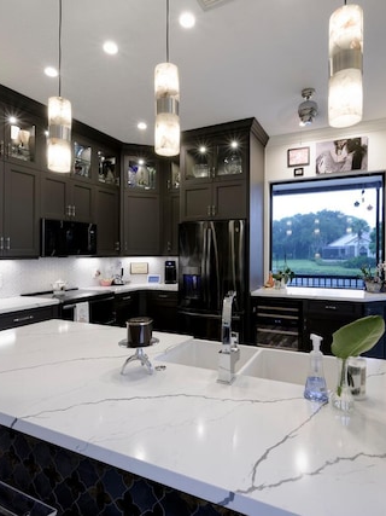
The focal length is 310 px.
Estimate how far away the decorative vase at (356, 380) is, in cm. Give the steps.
Endpoints: (357, 356), (357, 398)
True size ≈ 13.8 cm
Apparent size = 398 − 356 = 42 px
Depth = focal length × true size / apparent size = 310 × 13.8 / 42 = 101.9 cm
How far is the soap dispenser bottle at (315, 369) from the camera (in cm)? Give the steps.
Endpoints: (316, 334), (316, 402)
True size ≈ 22.4 cm
Apparent size = 402 − 334 = 68 px
Depth = focal length × true size / apparent size = 310 × 22.4 / 68 = 102.1 cm
